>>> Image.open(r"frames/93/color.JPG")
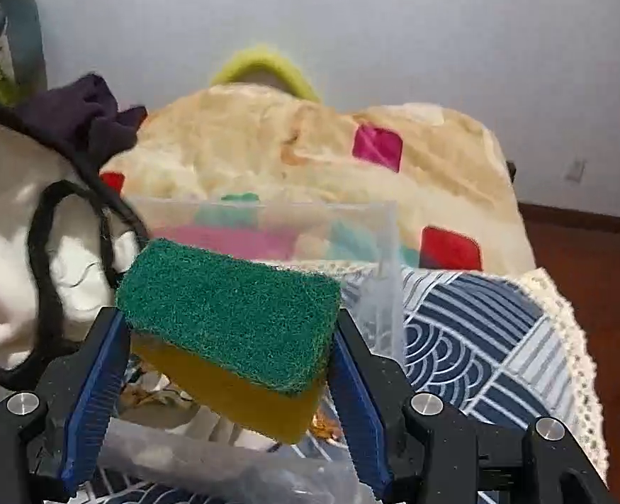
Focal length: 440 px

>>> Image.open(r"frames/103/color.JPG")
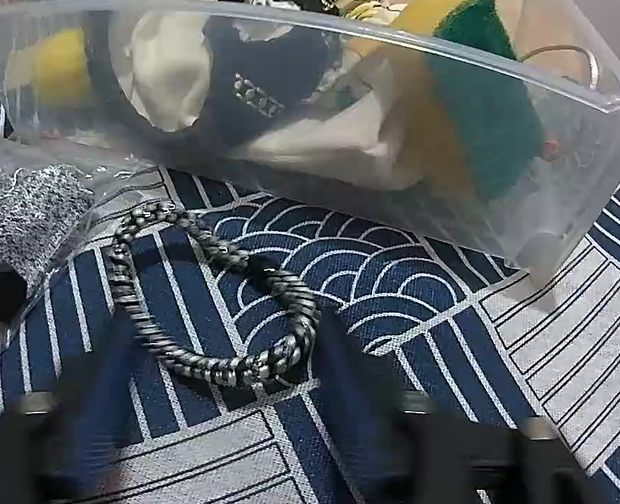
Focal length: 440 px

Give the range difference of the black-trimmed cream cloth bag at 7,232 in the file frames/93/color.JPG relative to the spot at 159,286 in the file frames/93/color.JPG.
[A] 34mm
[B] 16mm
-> [A]
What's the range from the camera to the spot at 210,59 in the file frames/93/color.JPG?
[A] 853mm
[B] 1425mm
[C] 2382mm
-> [B]
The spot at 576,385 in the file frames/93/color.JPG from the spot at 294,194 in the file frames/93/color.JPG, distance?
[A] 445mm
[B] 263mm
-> [A]
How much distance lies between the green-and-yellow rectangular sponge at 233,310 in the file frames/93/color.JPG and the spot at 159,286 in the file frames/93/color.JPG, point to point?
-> 22mm.
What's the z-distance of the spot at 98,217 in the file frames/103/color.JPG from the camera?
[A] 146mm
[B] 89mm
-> [A]
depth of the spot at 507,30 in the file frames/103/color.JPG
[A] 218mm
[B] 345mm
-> [A]
